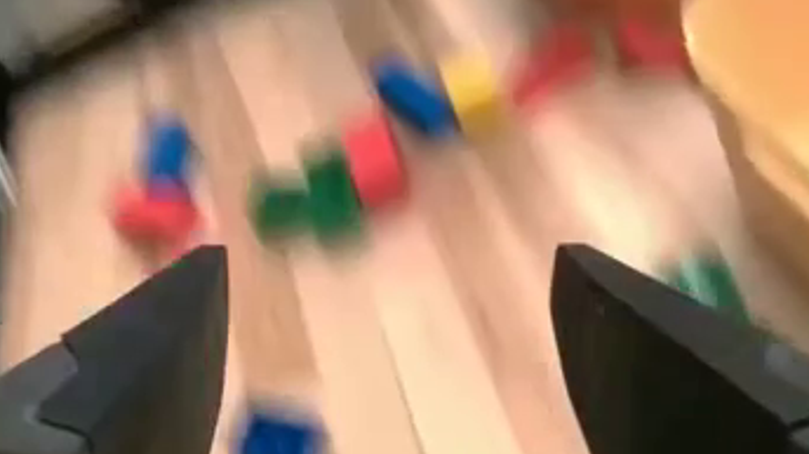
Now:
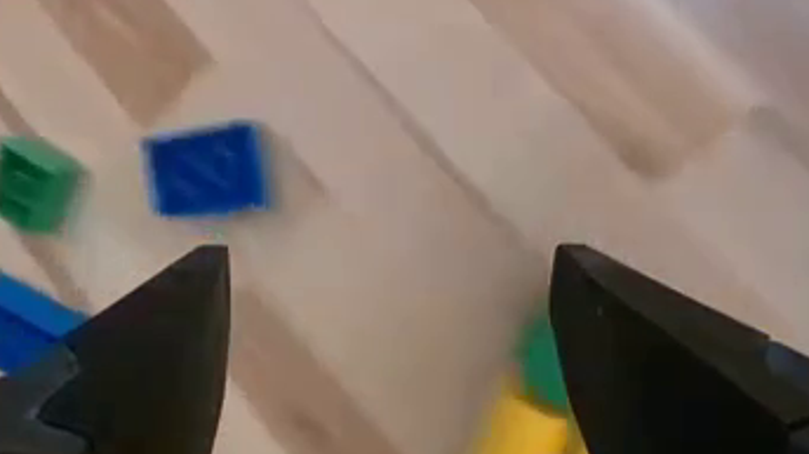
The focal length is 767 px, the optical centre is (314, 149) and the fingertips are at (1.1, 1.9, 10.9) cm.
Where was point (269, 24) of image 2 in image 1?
[367, 375]
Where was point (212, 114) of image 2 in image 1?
[303, 416]
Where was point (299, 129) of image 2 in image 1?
out of view
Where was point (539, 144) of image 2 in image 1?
out of view
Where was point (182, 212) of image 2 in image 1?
out of view
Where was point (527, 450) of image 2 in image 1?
out of view
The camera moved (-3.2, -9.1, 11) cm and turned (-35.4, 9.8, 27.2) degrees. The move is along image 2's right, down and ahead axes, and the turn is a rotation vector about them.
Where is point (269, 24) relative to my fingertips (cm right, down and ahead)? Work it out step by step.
Match in image 1: (367, 375)
Lens distortion: small
Corrected for the turn = (367, 375) rotated by (35.4, -9.8, -27.2) degrees = (219, -116)
Shift in y = -116 − 24 = -140 px
Pixels from centre = -116 − 149 = -265 px
Depth = (focal length × move down − pixels from centre × move ahead) ÷ shift = (767 × (-9.1) − (-265) × 11) ÷ (-140) = (-6979.7 − (-2915)) ÷ (-140) = -4064.7 ÷ (-140) = 29.0 cm
Right of the camera = (x − centre x) × depth ÷ focal length = (269 − 314) × 29.0 ÷ 767 = -1.7 cm
Down from the camera = (y − centre y) × depth ÷ focal length = (24 − 149) × 29.0 ÷ 767 = -4.7 cm
From the fingertips = (right, down, depth) − fingertips = (-1.7, -4.7, 29.0) − (1.1, 1.9, 10.9) = (-2.8, -6.6, 18.1) cm
Would the fingertips close on that exact spot? no
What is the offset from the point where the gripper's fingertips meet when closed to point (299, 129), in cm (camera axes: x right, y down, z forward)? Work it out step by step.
Match in image 1: out of view, so can't triangulate
Depth by eye ≈ 29.6 cm
Right of the camera = (x − centre x) × depth ÷ focal length = (299 − 314) × 29.6 ÷ 767 = -0.6 cm
Down from the camera = (y − centre y) × depth ÷ focal length = (129 − 149) × 29.6 ÷ 767 = -0.8 cm
From the fingertips = (right, down, depth) − fingertips = (-0.6, -0.8, 29.6) − (1.1, 1.9, 10.9) = (-1.7, -2.7, 18.7) cm
Would the fingertips close on that exact spot? no
